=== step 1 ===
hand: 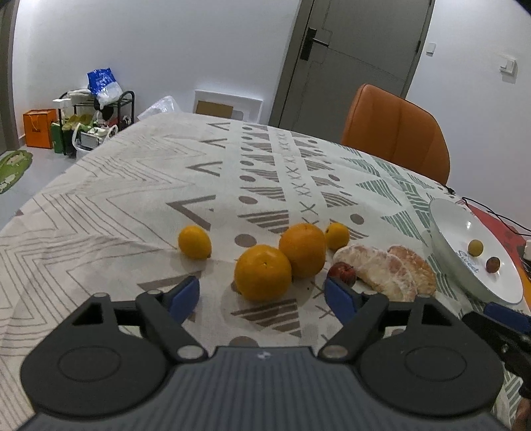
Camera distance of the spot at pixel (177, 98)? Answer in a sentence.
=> From where the picture was taken, the spot at pixel (177, 98) is about 1.475 m away.
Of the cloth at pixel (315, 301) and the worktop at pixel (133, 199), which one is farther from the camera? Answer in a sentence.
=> Out of the worktop at pixel (133, 199) and the cloth at pixel (315, 301), the one further from the camera is the worktop.
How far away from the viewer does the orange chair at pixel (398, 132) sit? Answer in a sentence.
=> The distance between the lens and the orange chair at pixel (398, 132) is 0.715 m.
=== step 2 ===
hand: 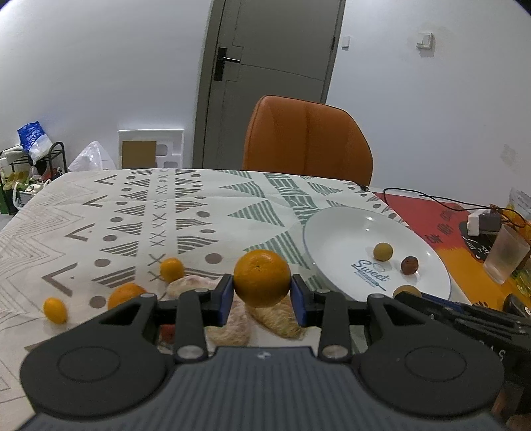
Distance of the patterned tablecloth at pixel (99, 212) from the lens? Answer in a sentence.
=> The patterned tablecloth at pixel (99, 212) is at a depth of 0.303 m.
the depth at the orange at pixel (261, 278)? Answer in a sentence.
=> The camera sees the orange at pixel (261, 278) at a depth of 0.133 m.
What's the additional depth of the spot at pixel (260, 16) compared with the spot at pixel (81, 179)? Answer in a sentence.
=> In this image, the spot at pixel (260, 16) is behind the spot at pixel (81, 179) by roughly 0.807 m.
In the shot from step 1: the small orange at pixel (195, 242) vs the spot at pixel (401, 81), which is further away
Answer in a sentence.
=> Of the two, the small orange at pixel (195, 242) and the spot at pixel (401, 81), the farther is the spot at pixel (401, 81).
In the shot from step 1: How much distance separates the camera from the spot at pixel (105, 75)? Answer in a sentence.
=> The spot at pixel (105, 75) has a depth from the camera of 1.226 m.
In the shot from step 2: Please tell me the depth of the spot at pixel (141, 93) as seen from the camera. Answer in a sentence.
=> The distance between the lens and the spot at pixel (141, 93) is 1.296 m.
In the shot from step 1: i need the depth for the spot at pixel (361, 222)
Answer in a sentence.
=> The distance between the lens and the spot at pixel (361, 222) is 0.267 m.
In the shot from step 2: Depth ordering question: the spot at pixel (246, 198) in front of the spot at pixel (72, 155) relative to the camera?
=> yes
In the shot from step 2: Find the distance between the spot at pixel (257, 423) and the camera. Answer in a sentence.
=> The spot at pixel (257, 423) lies at roughly 0.037 m from the camera.
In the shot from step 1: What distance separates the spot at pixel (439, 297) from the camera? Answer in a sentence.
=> The estimated depth of the spot at pixel (439, 297) from the camera is 0.202 m.
